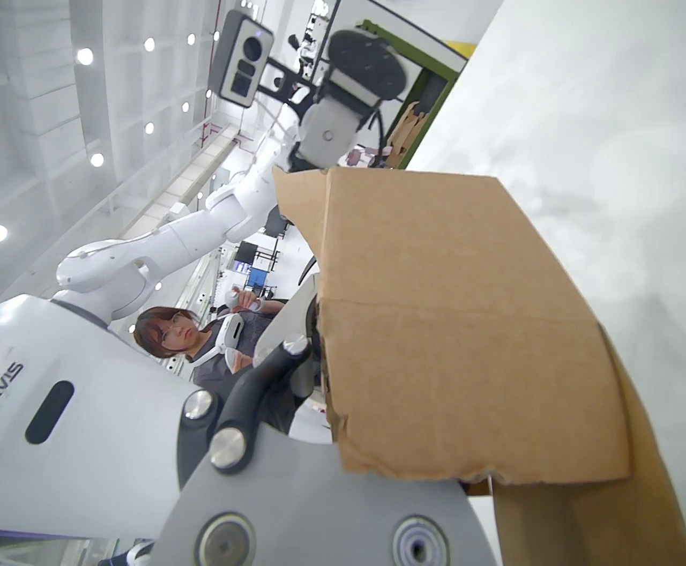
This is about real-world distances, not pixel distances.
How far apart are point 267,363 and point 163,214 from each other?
6.294 metres

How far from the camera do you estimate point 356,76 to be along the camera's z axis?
170 mm

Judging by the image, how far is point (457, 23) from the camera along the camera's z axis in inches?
61.21

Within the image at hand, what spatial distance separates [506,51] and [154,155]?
6.541 metres

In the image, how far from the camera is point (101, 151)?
13.428ft

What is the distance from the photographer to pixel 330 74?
0.591ft

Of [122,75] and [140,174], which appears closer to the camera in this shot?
[122,75]

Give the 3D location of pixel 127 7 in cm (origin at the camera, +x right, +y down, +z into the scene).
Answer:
(-320.3, -400.6, 340.8)

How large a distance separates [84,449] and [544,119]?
64.3 cm

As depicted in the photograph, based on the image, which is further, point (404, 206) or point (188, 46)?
point (188, 46)

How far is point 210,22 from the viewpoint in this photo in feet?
17.111

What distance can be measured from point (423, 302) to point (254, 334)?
3.128 feet

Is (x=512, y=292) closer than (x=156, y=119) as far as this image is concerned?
Yes

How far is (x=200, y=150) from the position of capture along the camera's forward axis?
614.9cm

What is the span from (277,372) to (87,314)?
1.515 ft

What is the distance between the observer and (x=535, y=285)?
0.072 metres

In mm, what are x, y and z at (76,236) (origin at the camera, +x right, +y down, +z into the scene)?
(-4276, -513, 3923)

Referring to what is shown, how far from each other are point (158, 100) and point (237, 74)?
644.2 cm

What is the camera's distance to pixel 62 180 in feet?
11.930

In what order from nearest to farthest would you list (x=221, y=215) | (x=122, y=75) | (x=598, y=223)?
1. (x=598, y=223)
2. (x=221, y=215)
3. (x=122, y=75)

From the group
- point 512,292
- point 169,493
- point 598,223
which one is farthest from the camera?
point 169,493

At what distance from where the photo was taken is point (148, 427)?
30.8 centimetres

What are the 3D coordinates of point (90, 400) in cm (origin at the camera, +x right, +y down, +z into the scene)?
(-29.4, 16.1, 27.9)
